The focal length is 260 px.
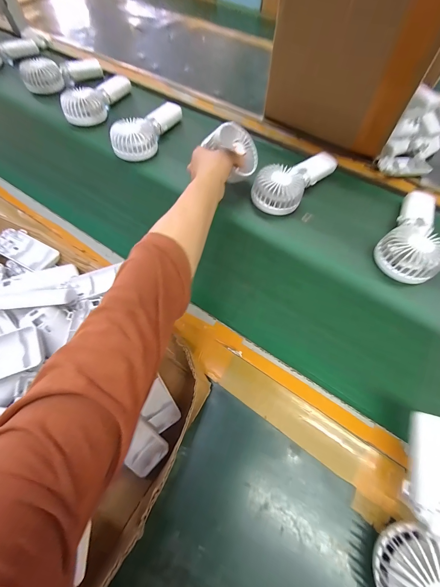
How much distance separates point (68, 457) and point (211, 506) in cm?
20.2

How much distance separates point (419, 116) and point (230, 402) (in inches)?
23.36

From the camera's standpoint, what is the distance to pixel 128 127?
494 mm

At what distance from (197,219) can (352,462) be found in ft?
1.070

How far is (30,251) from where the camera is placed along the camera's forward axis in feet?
1.268

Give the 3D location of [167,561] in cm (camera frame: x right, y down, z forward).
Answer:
(-5.1, 26.3, 25.3)

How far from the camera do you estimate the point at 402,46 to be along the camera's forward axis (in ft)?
1.243

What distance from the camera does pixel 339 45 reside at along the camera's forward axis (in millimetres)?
428

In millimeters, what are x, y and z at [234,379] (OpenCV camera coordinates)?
(19, 109, 326)

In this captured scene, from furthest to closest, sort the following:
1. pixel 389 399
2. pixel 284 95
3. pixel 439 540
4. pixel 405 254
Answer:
pixel 284 95
pixel 405 254
pixel 389 399
pixel 439 540

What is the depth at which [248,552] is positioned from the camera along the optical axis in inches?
10.11

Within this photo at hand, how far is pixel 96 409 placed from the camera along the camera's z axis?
0.166 m

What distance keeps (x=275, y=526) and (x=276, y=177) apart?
0.470m

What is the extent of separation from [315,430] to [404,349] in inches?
6.32

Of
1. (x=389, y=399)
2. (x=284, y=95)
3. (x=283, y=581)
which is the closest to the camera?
(x=283, y=581)

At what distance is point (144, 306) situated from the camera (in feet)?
0.724

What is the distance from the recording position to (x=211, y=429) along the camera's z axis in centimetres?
30.8

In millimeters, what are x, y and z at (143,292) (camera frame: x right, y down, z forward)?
(-67, -1, 225)

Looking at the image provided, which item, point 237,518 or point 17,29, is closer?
point 237,518

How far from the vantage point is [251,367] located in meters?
0.328

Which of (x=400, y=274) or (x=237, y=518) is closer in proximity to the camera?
(x=237, y=518)

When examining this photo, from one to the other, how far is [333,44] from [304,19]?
0.213ft

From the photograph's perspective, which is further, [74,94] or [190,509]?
[74,94]
